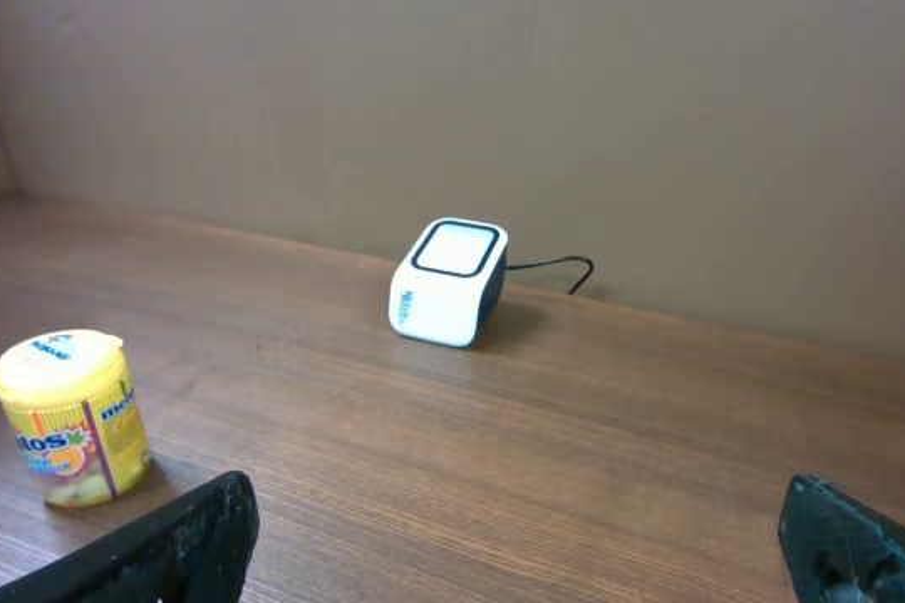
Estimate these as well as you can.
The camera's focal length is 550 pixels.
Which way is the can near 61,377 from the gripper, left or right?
left

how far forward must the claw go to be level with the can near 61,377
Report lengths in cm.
17.2

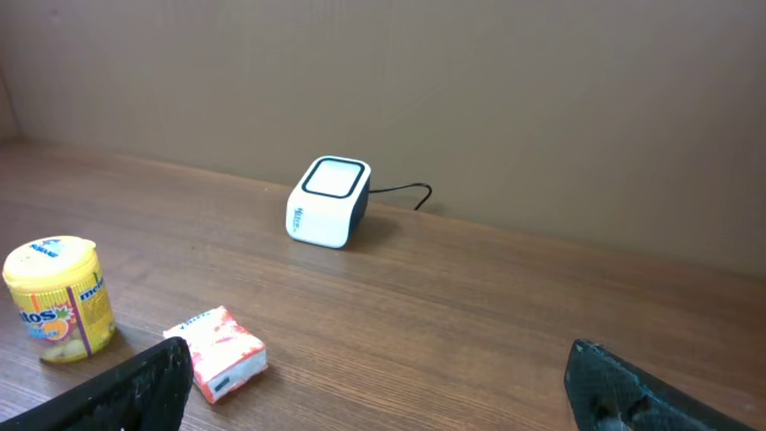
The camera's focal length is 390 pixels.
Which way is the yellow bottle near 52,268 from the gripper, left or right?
left

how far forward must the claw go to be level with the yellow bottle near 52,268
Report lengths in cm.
17.4

